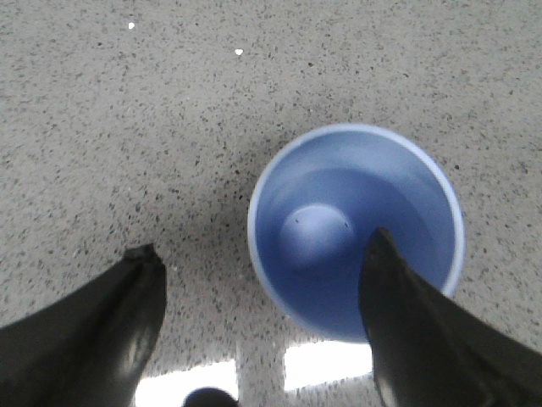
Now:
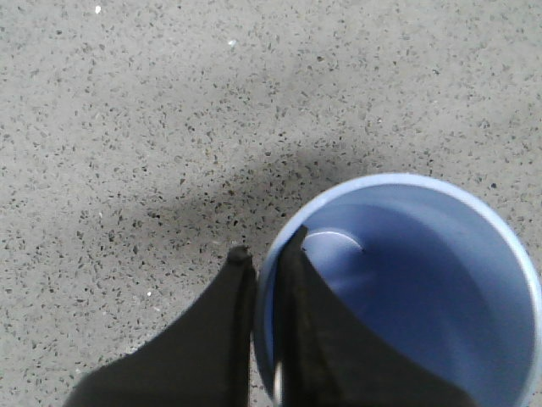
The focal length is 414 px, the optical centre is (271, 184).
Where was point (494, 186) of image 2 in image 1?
[457, 167]
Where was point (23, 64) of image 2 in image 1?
[69, 68]
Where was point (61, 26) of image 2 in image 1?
[101, 39]
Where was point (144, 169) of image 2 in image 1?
[165, 152]
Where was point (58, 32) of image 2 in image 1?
[99, 44]
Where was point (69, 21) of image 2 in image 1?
[108, 35]
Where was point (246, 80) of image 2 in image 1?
[251, 82]
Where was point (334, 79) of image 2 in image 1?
[322, 80]
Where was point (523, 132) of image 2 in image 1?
[480, 124]
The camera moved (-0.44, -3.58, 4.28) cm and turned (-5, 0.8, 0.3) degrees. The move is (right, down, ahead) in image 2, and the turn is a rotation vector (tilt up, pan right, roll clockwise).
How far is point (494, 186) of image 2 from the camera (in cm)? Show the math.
In image 1: (457, 167)
Lens distortion: small
Without the rotation = (457, 167) rotated by (5, -0.8, -0.3) degrees = (451, 130)
Shift in y = 130 - 186 = -56 px
Pixels from centre = 130 - 184 = -54 px
Depth = (focal length · move down - pixels from centre · move ahead) / shift = (414 · (-3.58) - (-54) · 4.28) / (-56) = (-1482.12 - (-231.12)) / (-56) = -1251 / (-56) = 22.3 cm
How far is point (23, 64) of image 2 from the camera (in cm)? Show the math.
In image 1: (69, 68)
Lens distortion: small
Without the rotation = (69, 68) rotated by (5, -0.8, -0.3) degrees = (55, 28)
Shift in y = 28 - 64 = -36 px
Pixels from centre = 28 - 184 = -156 px
Depth = (focal length · move down - pixels from centre · move ahead) / shift = (414 · (-3.58) - (-156) · 4.28) / (-36) = (-1482.12 - (-667.68)) / (-36) = -814.44 / (-36) = 22.6 cm
